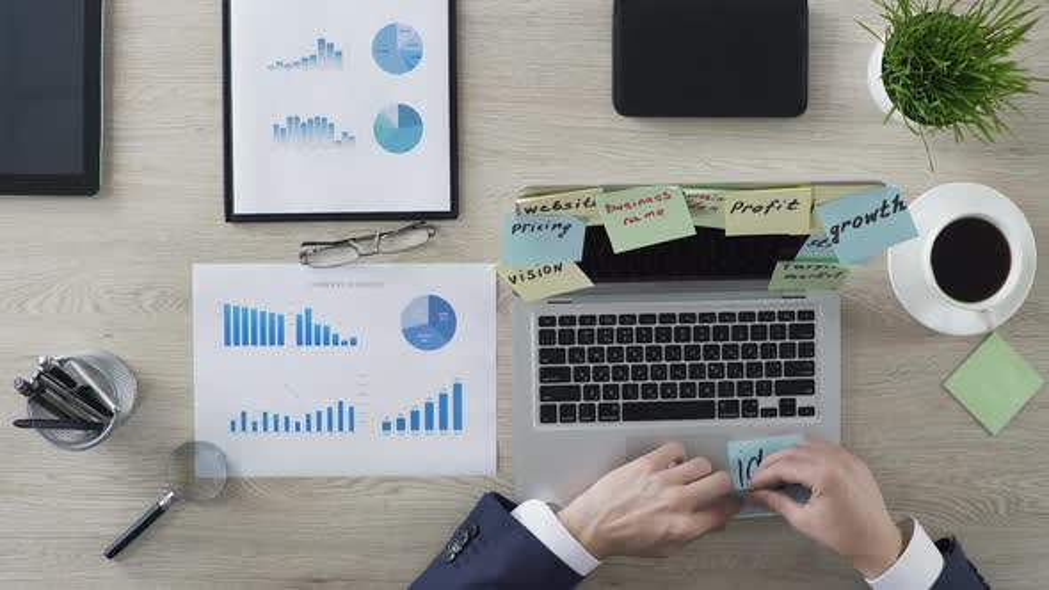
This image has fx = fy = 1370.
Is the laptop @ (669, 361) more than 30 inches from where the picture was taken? yes
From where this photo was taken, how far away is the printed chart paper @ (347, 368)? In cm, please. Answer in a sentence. The printed chart paper @ (347, 368) appears at a camera distance of 136.9 centimeters.
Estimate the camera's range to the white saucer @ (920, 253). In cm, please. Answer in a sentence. The white saucer @ (920, 253) is at a depth of 132.2 centimeters.
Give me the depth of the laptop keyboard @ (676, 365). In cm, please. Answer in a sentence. The laptop keyboard @ (676, 365) has a depth from the camera of 134.6 centimeters.
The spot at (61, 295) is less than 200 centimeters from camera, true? yes
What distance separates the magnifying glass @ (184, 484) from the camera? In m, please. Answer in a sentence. The distance between the lens and the magnifying glass @ (184, 484) is 1.367 meters.
